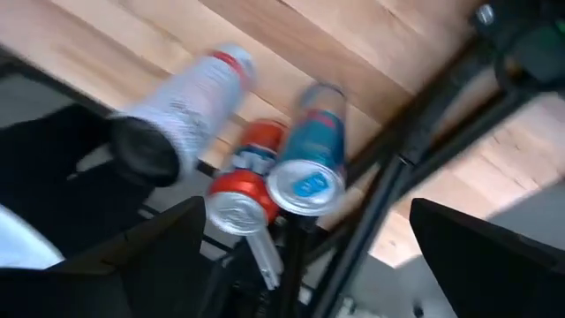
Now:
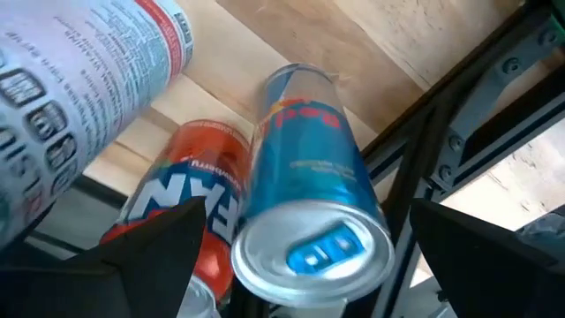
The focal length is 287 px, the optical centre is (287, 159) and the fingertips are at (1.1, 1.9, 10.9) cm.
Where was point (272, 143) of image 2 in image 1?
[295, 132]
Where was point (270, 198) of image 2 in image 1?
[287, 158]
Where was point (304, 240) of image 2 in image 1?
[301, 179]
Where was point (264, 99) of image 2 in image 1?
[296, 106]
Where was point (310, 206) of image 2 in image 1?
[305, 163]
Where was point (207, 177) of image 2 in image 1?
[264, 154]
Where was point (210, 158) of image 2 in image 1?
[265, 143]
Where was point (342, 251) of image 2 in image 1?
[319, 186]
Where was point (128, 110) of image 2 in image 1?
[222, 119]
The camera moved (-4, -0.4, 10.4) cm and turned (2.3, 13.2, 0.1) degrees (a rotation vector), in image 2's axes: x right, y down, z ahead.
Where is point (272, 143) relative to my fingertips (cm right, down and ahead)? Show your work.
In image 1: (295, 132)
Lens distortion: small
Corrected for the turn = (295, 132) rotated by (-2.3, -13.2, -0.1) degrees = (228, 143)
Shift in x = 228 - 272 = -44 px
Pixels from centre = 228 - 287 = -59 px
Depth = (focal length * move right - pixels from centre * move ahead) / shift = (287 * (-4) - (-59) * 10.4) / (-44) = (-1148 - (-613.6)) / (-44) = -534.4 / (-44) = 12.1 cm
Right of the camera = (x - centre x) * depth / focal length = (272 - 287) * 12.1 / 287 = -0.6 cm
Down from the camera = (y - centre y) * depth / focal length = (143 - 159) * 12.1 / 287 = -0.7 cm
From the fingertips = (right, down, depth) - fingertips = (-0.6, -0.7, 12.1) - (1.1, 1.9, 10.9) = (-1.7, -2.6, 1.2) cm
Is that point where the fingertips would close? no
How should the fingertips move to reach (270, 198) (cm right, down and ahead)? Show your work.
In image 1: (287, 158)
Lens distortion: small
Corrected for the turn = (287, 158) rotated by (-2.3, -13.2, -0.1) degrees = (220, 170)
Shift in x = 220 - 270 = -50 px
Pixels from centre = 220 - 287 = -67 px
Depth = (focal length * move right - pixels from centre * move ahead) / shift = (287 * (-4) - (-67) * 10.4) / (-50) = (-1148 - (-696.8)) / (-50) = -451.2 / (-50) = 9.0 cm
Right of the camera = (x - centre x) * depth / focal length = (270 - 287) * 9.0 / 287 = -0.5 cm
Down from the camera = (y - centre y) * depth / focal length = (198 - 159) * 9.0 / 287 = 1.2 cm
From the fingertips = (right, down, depth) - fingertips = (-0.5, 1.2, 9.0) - (1.1, 1.9, 10.9) = (-1.6, -0.7, -1.9) cm
Is that point where the fingertips would close? maybe
